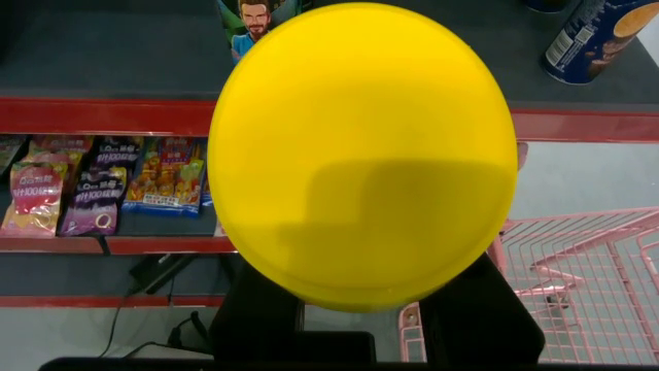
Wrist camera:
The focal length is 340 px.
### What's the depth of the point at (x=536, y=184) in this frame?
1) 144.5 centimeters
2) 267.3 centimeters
1

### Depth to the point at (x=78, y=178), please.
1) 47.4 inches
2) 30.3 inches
2

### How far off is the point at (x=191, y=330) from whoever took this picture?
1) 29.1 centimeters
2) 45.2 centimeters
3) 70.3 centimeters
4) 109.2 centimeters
4

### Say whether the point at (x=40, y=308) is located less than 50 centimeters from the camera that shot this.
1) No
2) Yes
1

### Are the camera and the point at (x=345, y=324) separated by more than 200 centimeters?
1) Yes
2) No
2

